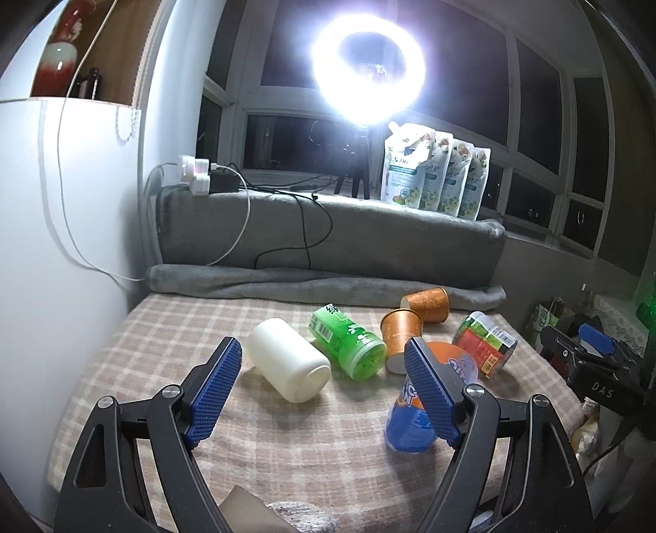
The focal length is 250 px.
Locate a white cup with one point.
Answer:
[289, 360]

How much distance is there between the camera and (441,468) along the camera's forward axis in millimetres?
193

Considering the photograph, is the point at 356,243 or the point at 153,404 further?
the point at 356,243

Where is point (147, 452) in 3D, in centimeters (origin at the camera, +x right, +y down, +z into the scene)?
(-18.3, 18.6, 16.2)

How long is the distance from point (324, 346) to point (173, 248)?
0.38 meters

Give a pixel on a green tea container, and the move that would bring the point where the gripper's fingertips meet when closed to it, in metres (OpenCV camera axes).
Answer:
(349, 342), offset (0.033, 0.055, 0.185)

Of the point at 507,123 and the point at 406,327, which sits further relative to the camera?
the point at 507,123

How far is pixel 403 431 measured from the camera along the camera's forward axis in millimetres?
199

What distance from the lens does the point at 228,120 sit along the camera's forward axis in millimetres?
943

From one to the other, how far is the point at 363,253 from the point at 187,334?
362 mm

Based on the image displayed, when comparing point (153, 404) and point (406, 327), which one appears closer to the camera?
point (153, 404)

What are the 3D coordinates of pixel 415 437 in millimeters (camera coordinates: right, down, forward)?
(89, 160, 196)

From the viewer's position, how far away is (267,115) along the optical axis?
1020 mm

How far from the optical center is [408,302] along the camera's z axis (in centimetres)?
44.3

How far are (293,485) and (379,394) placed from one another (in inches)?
6.56

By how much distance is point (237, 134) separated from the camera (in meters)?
1.01

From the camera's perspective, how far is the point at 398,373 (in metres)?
0.34

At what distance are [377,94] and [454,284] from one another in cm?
48.6

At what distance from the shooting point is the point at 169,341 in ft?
1.08
